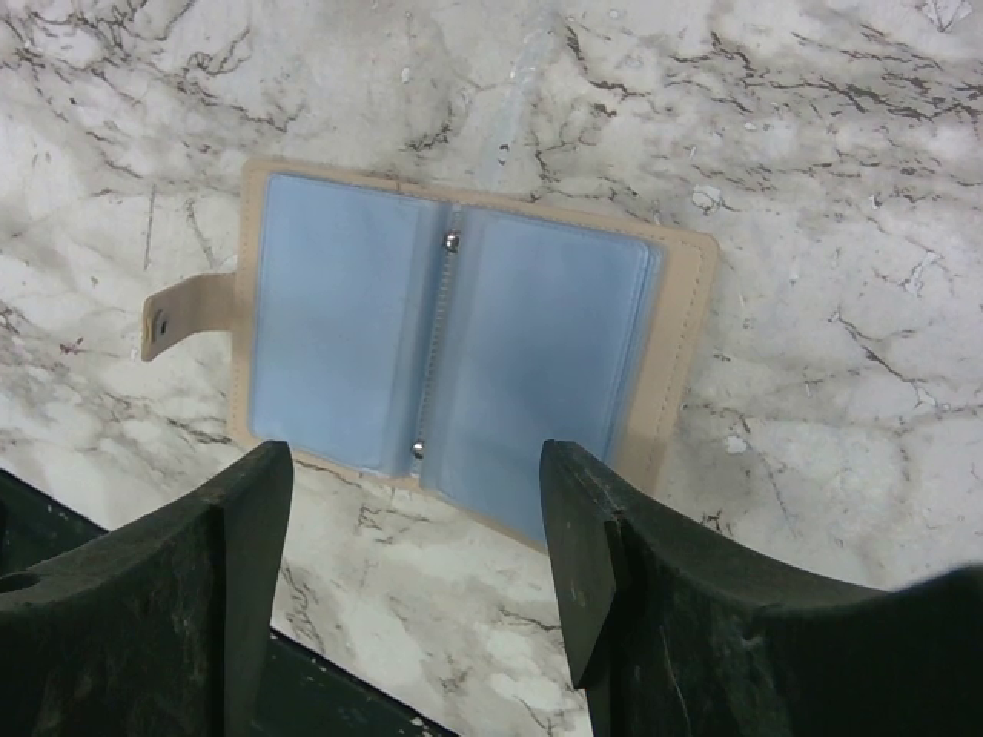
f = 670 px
Quick one: depth of the card holder at (463, 326)? (Unit: cm) No need to be exact. Leave out the unit. 21
Does the end effector need a leftward or rightward shift to align with the card holder at (463, 326)? right
